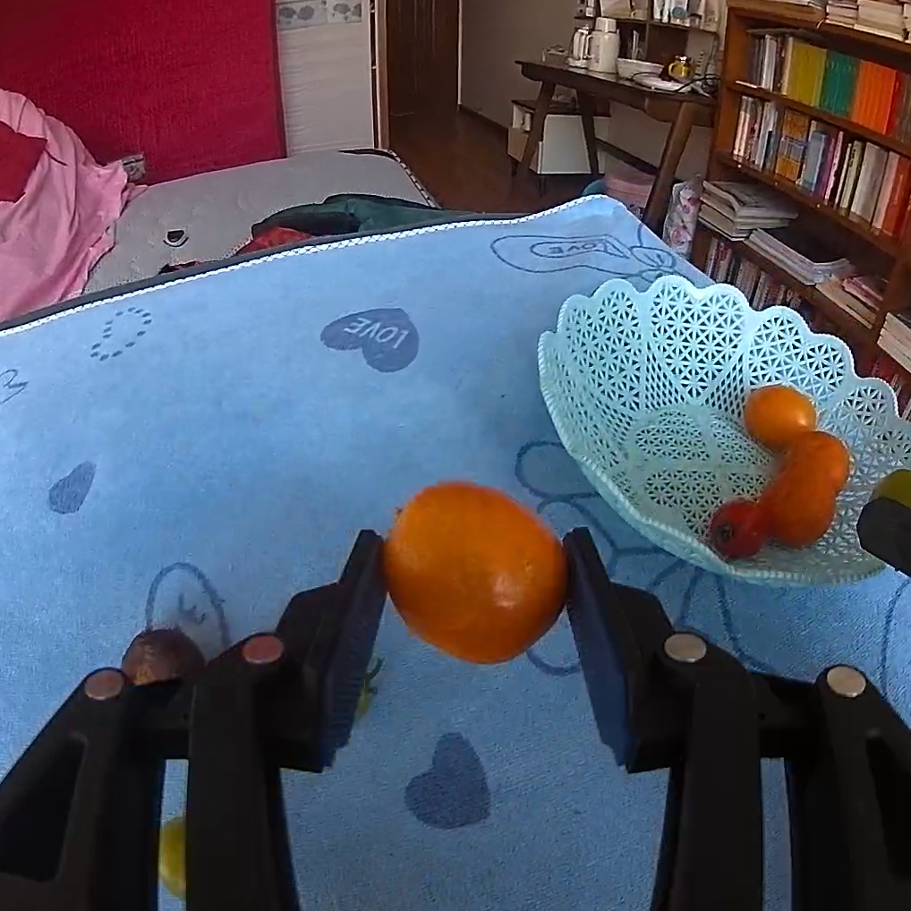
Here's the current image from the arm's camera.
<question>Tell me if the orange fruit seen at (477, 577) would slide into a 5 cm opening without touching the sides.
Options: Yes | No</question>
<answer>Yes</answer>
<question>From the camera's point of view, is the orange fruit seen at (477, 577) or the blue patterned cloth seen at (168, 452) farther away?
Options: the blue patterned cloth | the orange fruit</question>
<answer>the blue patterned cloth</answer>
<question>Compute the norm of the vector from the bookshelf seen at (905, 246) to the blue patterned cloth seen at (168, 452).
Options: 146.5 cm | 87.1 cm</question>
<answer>146.5 cm</answer>
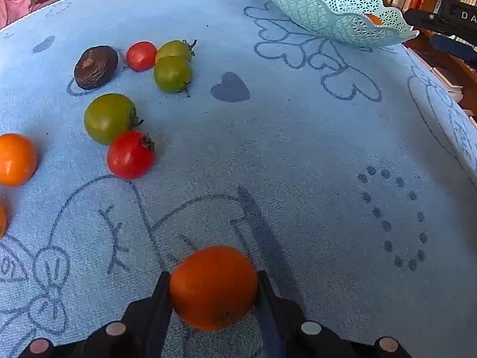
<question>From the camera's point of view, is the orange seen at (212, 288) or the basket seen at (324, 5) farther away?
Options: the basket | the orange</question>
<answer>the basket</answer>
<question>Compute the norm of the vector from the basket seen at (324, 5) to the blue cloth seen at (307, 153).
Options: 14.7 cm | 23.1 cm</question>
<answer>14.7 cm</answer>
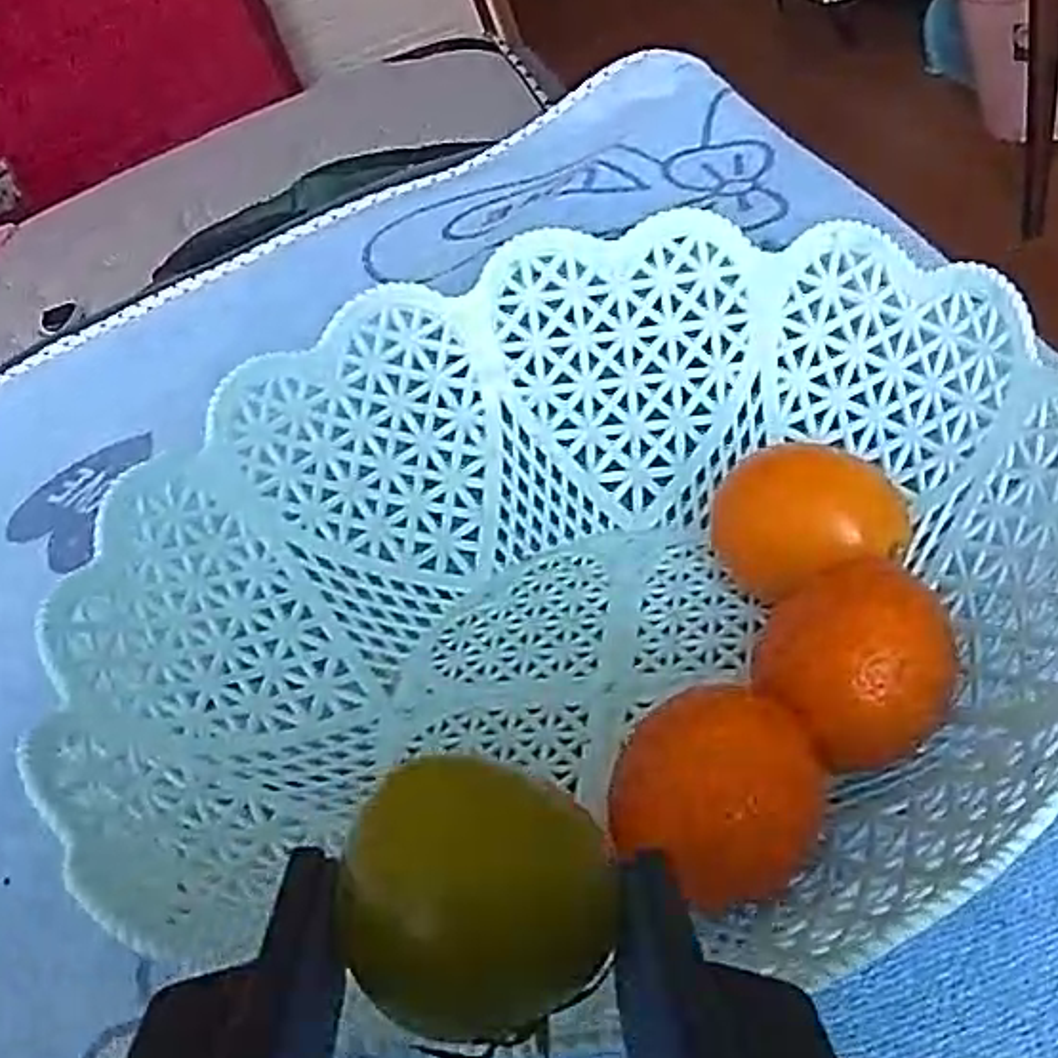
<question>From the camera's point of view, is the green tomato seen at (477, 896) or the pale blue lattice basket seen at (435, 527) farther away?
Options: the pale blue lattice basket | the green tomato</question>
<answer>the pale blue lattice basket</answer>
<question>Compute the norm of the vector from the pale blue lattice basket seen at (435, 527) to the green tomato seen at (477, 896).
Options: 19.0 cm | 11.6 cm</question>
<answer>19.0 cm</answer>
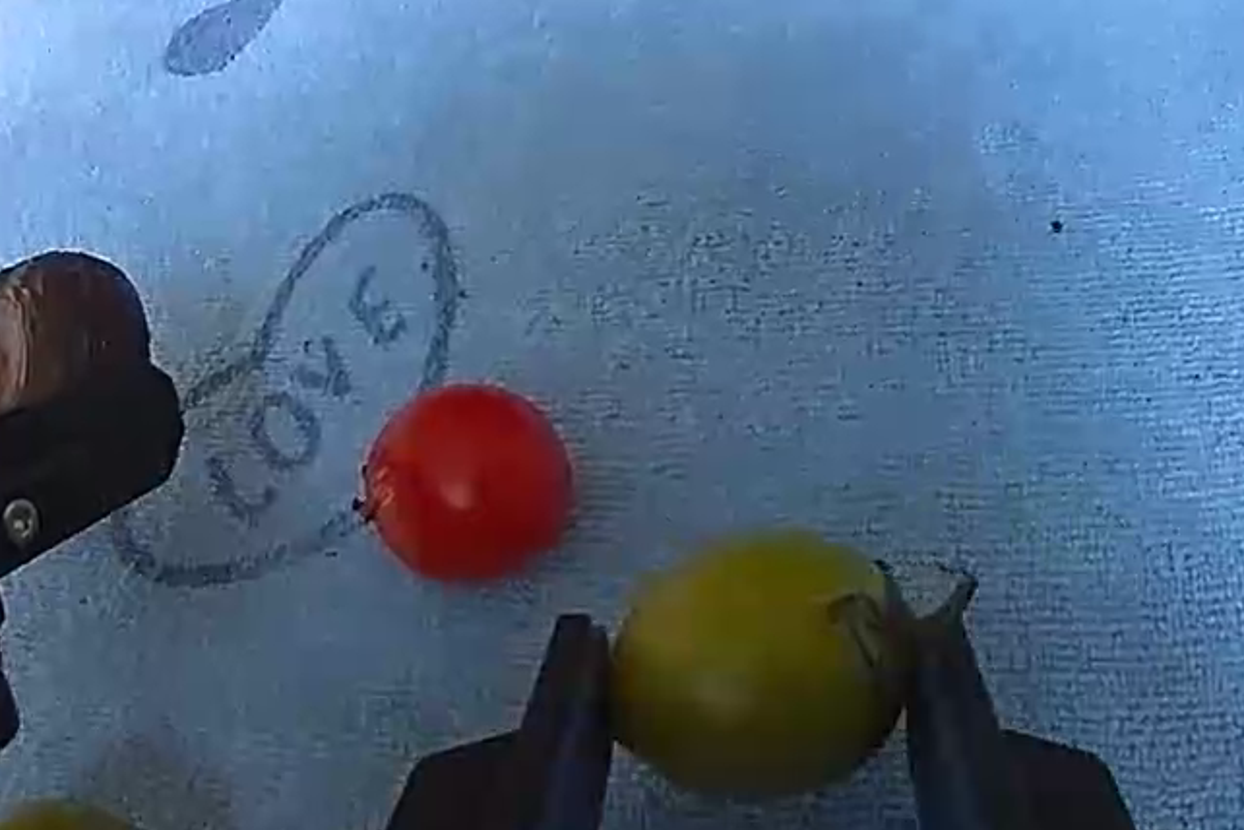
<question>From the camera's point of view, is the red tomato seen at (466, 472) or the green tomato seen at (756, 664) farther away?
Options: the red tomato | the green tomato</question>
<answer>the red tomato</answer>
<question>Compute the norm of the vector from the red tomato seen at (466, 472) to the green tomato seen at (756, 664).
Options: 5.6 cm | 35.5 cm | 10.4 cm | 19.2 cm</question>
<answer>5.6 cm</answer>
